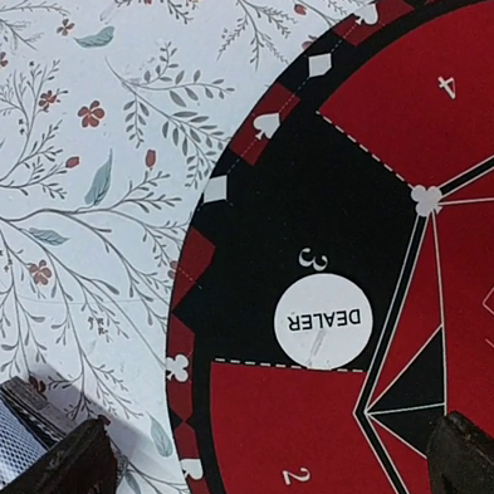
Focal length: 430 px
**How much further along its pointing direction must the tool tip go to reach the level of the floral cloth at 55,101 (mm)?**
177 mm

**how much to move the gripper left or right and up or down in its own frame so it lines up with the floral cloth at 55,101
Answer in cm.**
left by 12.6 cm; up by 5.6 cm

